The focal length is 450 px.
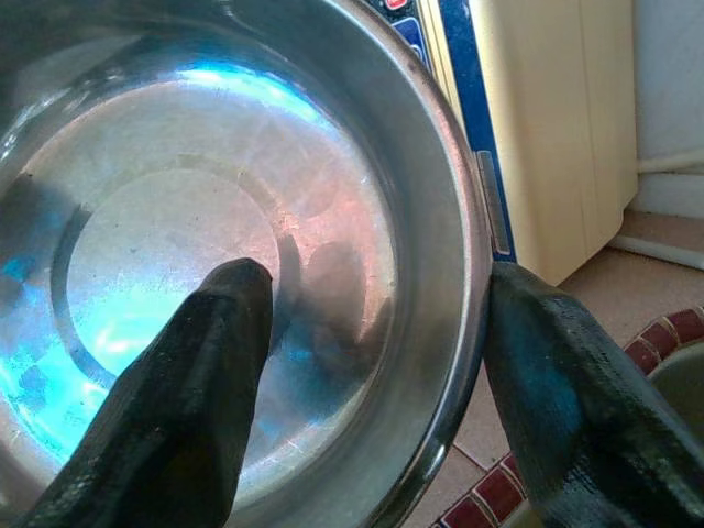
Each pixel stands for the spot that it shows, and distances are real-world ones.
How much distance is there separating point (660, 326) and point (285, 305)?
241mm

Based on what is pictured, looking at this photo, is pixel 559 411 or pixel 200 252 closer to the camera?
pixel 559 411

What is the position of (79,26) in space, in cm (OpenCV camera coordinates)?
(-7.6, -6.4, 12.1)

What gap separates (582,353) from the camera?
0.063 meters

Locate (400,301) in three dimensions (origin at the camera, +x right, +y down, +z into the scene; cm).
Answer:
(1.3, 1.2, 11.5)

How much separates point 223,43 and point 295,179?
4.3cm

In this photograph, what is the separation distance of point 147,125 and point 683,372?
11.37 inches

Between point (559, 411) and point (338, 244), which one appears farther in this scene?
point (338, 244)

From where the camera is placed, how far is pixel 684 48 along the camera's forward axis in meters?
0.292

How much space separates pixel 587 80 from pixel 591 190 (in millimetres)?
68

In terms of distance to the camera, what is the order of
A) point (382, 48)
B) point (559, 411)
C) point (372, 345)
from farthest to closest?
1. point (372, 345)
2. point (382, 48)
3. point (559, 411)

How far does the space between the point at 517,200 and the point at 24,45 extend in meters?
0.232

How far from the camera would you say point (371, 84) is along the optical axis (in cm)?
10.3

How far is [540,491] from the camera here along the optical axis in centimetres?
6.8

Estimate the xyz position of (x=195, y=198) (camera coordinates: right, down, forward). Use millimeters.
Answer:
(-45, -17, 126)

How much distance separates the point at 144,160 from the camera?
13.0 centimetres

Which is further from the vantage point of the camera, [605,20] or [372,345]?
[605,20]

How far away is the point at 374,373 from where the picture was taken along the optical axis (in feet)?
0.381

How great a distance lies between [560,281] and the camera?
0.925 feet

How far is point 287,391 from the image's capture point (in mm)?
116

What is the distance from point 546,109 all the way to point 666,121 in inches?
5.79

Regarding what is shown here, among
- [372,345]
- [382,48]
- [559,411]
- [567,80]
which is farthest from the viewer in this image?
[567,80]

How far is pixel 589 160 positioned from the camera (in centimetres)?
27.4
